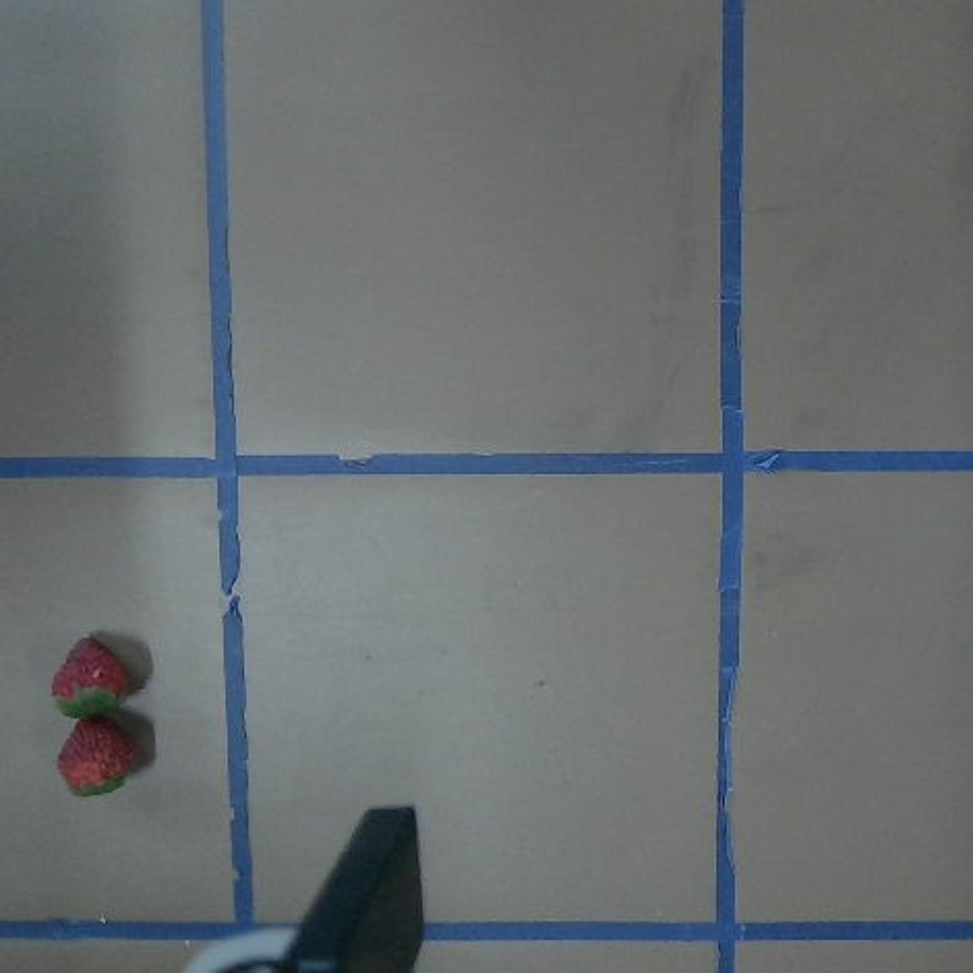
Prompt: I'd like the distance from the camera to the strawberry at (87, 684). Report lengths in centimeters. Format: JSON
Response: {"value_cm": 44.9}

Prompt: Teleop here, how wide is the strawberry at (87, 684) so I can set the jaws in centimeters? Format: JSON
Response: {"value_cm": 3.1}

